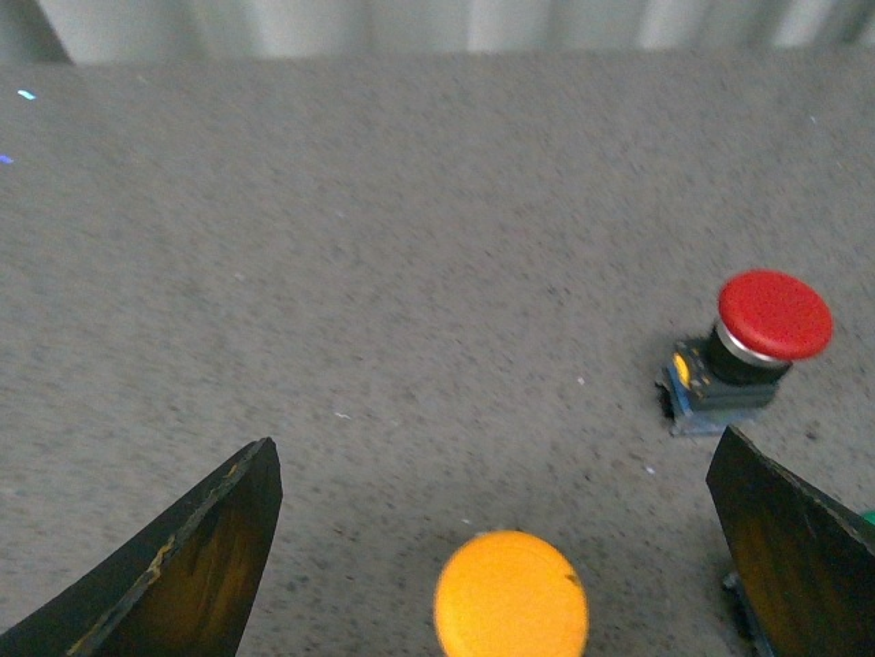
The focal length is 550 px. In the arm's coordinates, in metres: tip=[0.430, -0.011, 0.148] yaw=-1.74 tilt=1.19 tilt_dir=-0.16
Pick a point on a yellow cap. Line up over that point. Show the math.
Yellow cap: at (509, 598)
Going straight down, the gripper lands at: (468, 540)
Offset right in the image ≈ 0.009 m
Offset up in the image ≈ -0.014 m
Image right, in the arm's axes = (cos(yaw), sin(yaw)) = (cos(-1.74), sin(-1.74)) = (-0.168, -0.986)
Image up, in the arm's axes = (-sin(yaw), cos(yaw)) = (0.986, -0.168)
Move = offset right · image right + offset up · image up = 0.009 · (-0.168, -0.986) + (-0.014) · (0.986, -0.168) = (-0.015, -0.007) m
Goal = tip + move = (0.430, -0.011) + (-0.015, -0.007) = (0.415, -0.018) m
Length of the move = √((-0.015)² + (-0.007)²) = 0.017 m
Lined up before the move (within 0.02 m)? 0.017 < 0.02, so yes
